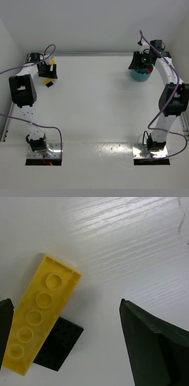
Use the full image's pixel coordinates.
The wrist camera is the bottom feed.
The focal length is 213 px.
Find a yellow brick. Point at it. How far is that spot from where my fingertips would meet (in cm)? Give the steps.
Where the fingertips would meet: at (65, 305), depth: about 14.9 cm
Yellow brick: at (41, 313), depth: about 16.1 cm
Ahead = object depth - fingertip depth = 16.1 - 14.9 = 1.2 cm
Right of the fingertips: about -1.8 cm
Down from the fingertips: about 0.8 cm
Total distance = sqrt(ahead^2 + right^2 + down^2) = sqrt(1.2^2 + (-1.8)^2 + 0.8^2) = 2.3 cm
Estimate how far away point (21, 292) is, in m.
0.170
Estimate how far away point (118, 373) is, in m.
0.206
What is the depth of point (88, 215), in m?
0.163
